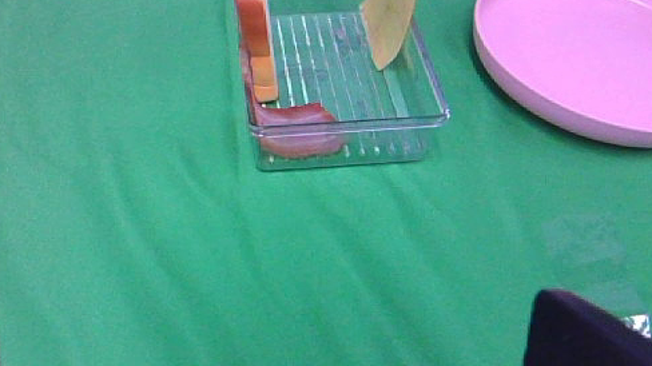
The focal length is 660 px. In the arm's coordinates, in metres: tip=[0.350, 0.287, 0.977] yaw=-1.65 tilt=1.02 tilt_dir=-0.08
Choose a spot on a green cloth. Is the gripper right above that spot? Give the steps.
Green cloth: pixel (234, 339)
Where the gripper would land: below the picture
Gap right in the picture ≈ -0.008 m
Gap up in the picture ≈ 0.106 m
Picture right, in the arm's axes = (cos(yaw), sin(yaw)) = (cos(-1.65), sin(-1.65)) = (-0.079, -0.997)
Picture up, in the arm's axes = (-sin(yaw), cos(yaw)) = (0.997, -0.079)
Move = gap right × picture right + gap up × picture up = -0.008 × (-0.079, -0.997) + 0.106 × (0.997, -0.079) = (0.106, 0.000) m
Goal = tip + move = (0.350, 0.287) + (0.106, 0.000) = (0.456, 0.287) m
Distance to move = √(0.106² + 0.000²) = 0.106 m
Lined up (within 0.02 m)? 0.106 ≥ 0.02, so no
